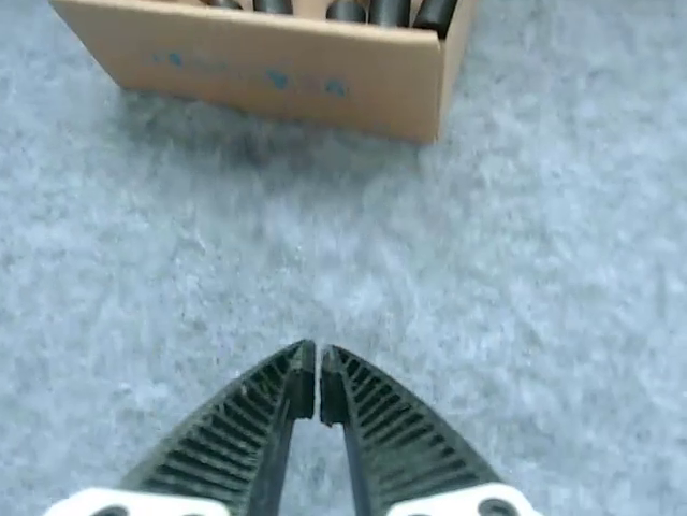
Prompt: From the camera's point of view, is the point at (x=170, y=298) or the point at (x=19, y=113) farther away? Use a full sentence.
Response: Of the two, the point at (x=19, y=113) and the point at (x=170, y=298), the farther is the point at (x=19, y=113).

Prompt: Say the depth of the point at (x=228, y=498). Measure in meters. Use a full sentence.
Response: The point at (x=228, y=498) lies at roughly 0.076 m from the camera.

Prompt: In this picture, how far from the camera is the point at (x=617, y=208) (meters)? Use a full sentence.
Response: The estimated depth of the point at (x=617, y=208) from the camera is 0.172 m.

Prompt: At what distance from the camera does the point at (x=220, y=115) appear (meters)? Use a full sentence.
Response: The point at (x=220, y=115) sits 0.212 m from the camera.

Prompt: For this image, determine the depth of the point at (x=371, y=127). Measure in meters. Use a full sentence.
Response: The camera sees the point at (x=371, y=127) at a depth of 0.195 m.

Prompt: Looking at this photo, what's the depth of the point at (x=327, y=101) (meters)? Use a full sentence.
Response: Judging by eye, the point at (x=327, y=101) is 0.188 m from the camera.

